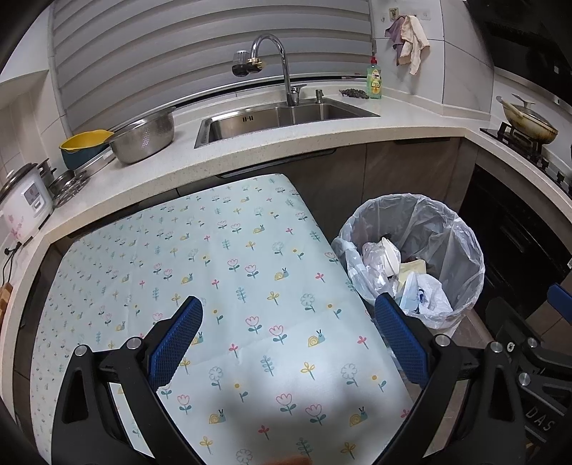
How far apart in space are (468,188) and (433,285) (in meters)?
0.691

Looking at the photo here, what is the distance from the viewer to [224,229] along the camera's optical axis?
1.184ft

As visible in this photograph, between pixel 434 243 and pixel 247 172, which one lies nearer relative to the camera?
pixel 434 243

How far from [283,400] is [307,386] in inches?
1.08

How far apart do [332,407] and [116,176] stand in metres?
0.736

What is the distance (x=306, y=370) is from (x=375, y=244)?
0.243 metres

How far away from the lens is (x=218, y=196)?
0.445 metres

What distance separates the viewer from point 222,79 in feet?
2.615

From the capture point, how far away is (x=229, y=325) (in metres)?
0.234

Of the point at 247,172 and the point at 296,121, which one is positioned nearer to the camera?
the point at 247,172

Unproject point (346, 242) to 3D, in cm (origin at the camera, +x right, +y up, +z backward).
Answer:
(8.3, -1.4, -29.8)

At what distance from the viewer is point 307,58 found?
82.9 cm

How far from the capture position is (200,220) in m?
0.392

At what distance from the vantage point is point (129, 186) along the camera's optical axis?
417 millimetres

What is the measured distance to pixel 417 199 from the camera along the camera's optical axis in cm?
35.7

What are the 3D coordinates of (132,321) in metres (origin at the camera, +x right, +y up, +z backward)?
(-0.223, -0.128, -0.241)

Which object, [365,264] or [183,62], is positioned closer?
[365,264]

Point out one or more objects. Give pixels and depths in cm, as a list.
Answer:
- bare bench [229, 272]: 29.3 cm
